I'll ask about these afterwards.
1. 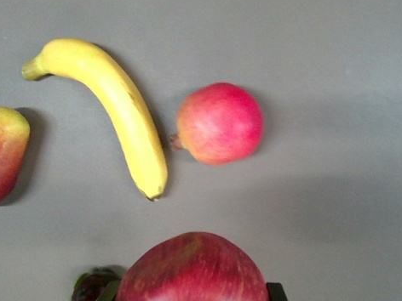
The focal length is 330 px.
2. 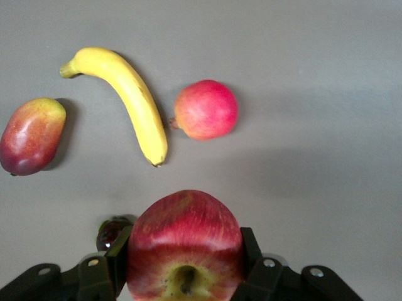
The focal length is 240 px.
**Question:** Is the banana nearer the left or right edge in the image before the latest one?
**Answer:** Left

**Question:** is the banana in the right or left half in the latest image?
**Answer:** Left

